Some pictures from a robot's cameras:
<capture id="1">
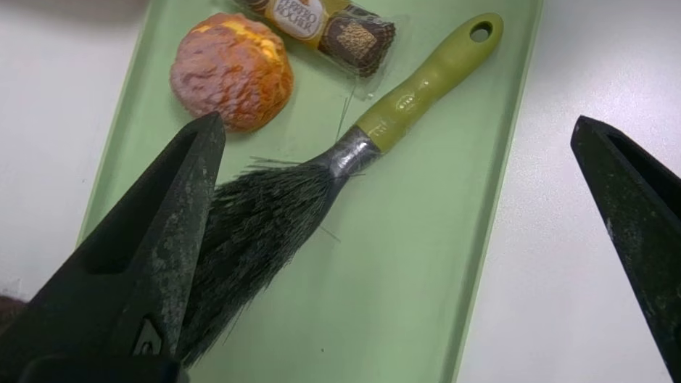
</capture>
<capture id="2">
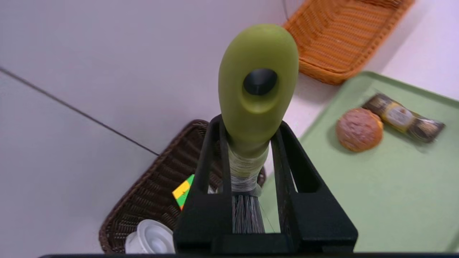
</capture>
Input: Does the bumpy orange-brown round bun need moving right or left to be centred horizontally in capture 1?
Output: Right
